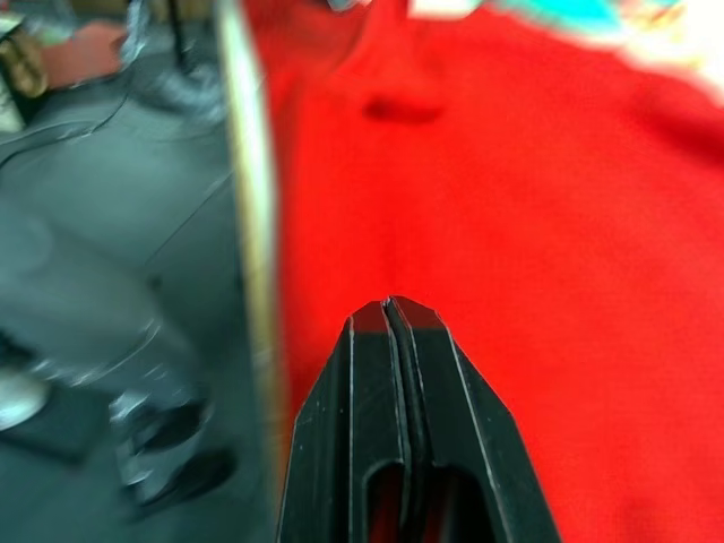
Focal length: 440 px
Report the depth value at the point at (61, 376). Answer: 12.9in.
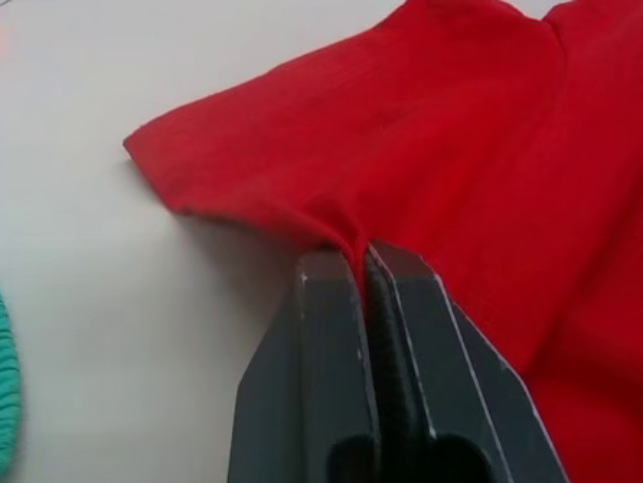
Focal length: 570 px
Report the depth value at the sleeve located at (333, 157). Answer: 5.2in.
